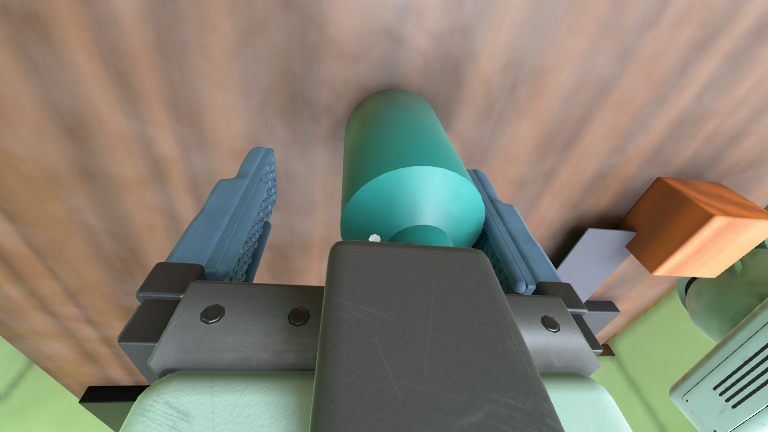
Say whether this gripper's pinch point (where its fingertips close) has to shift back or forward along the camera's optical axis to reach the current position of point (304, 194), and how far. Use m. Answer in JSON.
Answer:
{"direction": "forward", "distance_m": 0.064}

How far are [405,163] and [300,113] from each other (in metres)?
0.104

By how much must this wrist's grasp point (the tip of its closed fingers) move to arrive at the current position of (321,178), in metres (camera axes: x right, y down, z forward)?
(-0.037, -0.009, 0.056)

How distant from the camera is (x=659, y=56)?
177 mm

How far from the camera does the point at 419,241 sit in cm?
10.1

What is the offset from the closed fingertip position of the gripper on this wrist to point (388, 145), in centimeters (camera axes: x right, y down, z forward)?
(0.9, -1.1, -3.6)

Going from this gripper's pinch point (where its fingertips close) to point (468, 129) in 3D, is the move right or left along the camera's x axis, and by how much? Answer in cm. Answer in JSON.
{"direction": "right", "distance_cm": 6.2}

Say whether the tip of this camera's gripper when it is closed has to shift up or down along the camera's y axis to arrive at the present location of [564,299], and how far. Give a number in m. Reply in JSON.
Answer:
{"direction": "down", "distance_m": 0.043}

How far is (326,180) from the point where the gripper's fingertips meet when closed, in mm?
67

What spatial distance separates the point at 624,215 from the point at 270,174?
11.27 inches

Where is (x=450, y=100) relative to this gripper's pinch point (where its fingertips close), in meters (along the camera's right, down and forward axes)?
(0.048, -0.053, 0.027)

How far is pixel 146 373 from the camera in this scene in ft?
0.247

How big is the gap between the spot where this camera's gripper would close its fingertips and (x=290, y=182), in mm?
82

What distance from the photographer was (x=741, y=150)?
0.224m

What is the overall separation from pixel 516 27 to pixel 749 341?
52.4cm

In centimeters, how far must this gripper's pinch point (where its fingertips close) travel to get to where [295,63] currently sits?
7.9

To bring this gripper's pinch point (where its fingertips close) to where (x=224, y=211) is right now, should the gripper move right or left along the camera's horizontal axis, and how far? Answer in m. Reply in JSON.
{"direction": "left", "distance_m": 0.047}

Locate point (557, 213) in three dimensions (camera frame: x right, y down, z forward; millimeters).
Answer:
(145, -2, 251)

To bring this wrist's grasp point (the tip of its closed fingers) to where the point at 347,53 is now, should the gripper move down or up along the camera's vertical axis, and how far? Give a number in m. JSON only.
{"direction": "up", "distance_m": 0.071}

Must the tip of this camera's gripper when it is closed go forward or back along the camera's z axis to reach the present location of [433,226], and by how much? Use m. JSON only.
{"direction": "back", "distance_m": 0.049}
